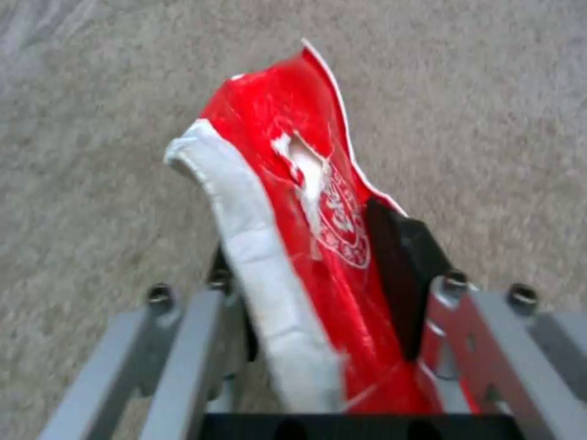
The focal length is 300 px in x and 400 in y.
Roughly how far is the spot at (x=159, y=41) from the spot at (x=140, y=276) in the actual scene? 0.133 m
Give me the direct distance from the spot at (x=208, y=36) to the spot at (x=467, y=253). 0.191 m
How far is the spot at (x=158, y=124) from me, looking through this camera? 0.171 m
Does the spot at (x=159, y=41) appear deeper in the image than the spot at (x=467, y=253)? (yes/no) yes
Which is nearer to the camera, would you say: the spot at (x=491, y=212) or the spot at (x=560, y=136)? the spot at (x=491, y=212)
